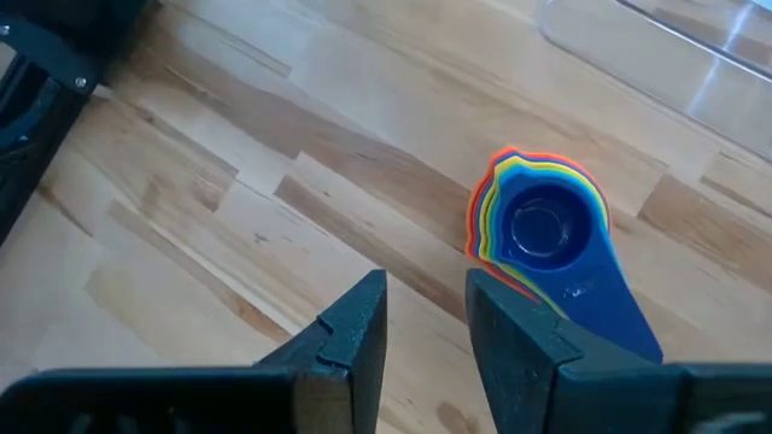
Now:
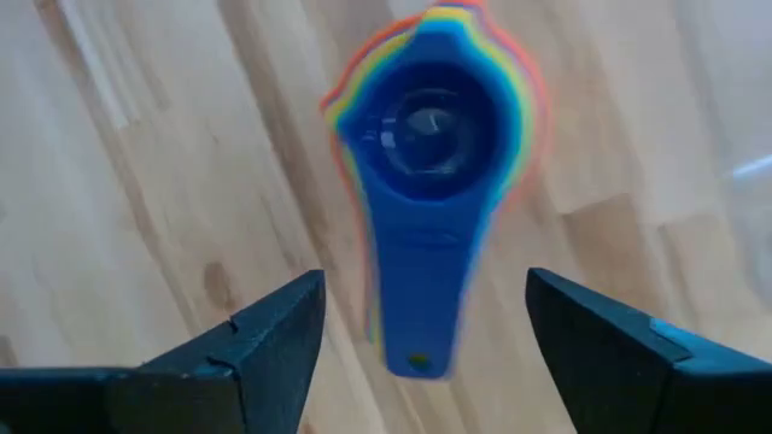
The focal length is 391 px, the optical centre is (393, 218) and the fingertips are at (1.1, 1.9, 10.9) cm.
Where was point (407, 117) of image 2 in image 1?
[524, 227]
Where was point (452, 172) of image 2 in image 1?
[569, 236]
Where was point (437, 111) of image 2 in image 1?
[538, 213]
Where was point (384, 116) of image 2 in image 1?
[512, 236]
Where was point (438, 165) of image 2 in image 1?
[561, 238]
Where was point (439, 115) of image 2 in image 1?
[540, 213]
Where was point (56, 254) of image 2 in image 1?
out of view
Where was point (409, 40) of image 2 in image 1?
[499, 189]
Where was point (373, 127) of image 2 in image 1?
[511, 245]
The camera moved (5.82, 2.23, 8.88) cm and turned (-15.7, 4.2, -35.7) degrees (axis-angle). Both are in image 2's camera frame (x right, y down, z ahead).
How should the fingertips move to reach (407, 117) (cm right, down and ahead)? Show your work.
Same point in image 1: (524, 227)
Lens distortion: small
With the camera's turn undone = (524, 227) rotated by (15.7, -4.2, 35.7) degrees = (498, 192)
Parallax in x = 498 - 407 = 91 px
Pixels from centre = 498 - 393 = 105 px
Depth = (focal length * move right - pixels from centre * move ahead) / parallax = (391 * 5.82 - 105 * 8.88) / 91 = (2275.62 - 932.4) / 91 = 1343.22 / 91 = 14.8 cm
Right of the camera = (x - centre x) * depth / focal length = (407 - 393) * 14.8 / 391 = 0.5 cm
Down from the camera = (y - centre y) * depth / focal length = (117 - 218) * 14.8 / 391 = -3.8 cm
Offset = (right, down, depth) - fingertips = (0.5, -3.8, 14.8) - (1.1, 1.9, 10.9) = (-0.6, -5.7, 3.9) cm
Would closing now pinch that exact spot? no
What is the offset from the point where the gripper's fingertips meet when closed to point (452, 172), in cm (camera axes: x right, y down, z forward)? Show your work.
Same point in image 1: (569, 236)
Lens distortion: small
With the camera's turn undone = (569, 236) rotated by (15.7, -4.2, 35.7) degrees = (526, 224)
Parallax in x = 526 - 452 = 74 px
Pixels from centre = 526 - 393 = 133 px
Depth = (focal length * move right - pixels from centre * move ahead) / parallax = (391 * 5.82 - 133 * 8.88) / 74 = (2275.62 - 1181.04) / 74 = 1094.58 / 74 = 14.8 cm
Right of the camera = (x - centre x) * depth / focal length = (452 - 393) * 14.8 / 391 = 2.2 cm
Down from the camera = (y - centre y) * depth / focal length = (172 - 218) * 14.8 / 391 = -1.7 cm
Offset = (right, down, depth) - fingertips = (2.2, -1.7, 14.8) - (1.1, 1.9, 10.9) = (1.1, -3.6, 3.9) cm
Would closing now pinch that exact spot? no
